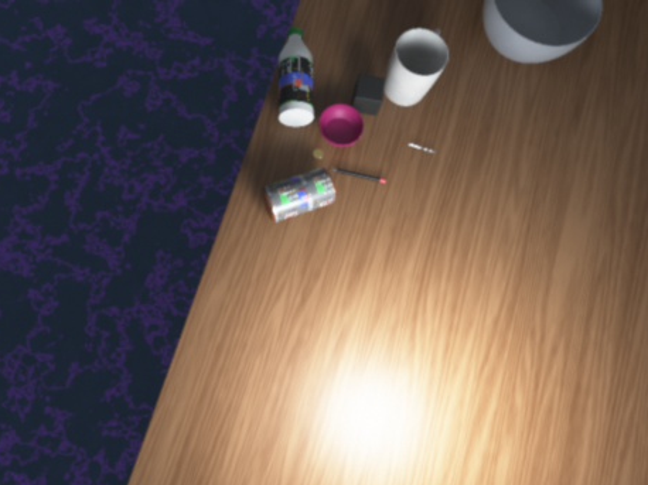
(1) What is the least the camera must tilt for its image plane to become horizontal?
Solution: 18 degrees.
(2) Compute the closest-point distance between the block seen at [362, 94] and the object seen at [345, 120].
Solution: 1 cm.
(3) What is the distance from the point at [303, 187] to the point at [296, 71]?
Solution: 23 cm.
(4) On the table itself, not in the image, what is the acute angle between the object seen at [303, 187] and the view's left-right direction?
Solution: 22 degrees.
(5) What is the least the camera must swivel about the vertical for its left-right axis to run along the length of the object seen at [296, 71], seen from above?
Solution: 88 degrees.
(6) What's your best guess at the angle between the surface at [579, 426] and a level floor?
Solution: 0 degrees.
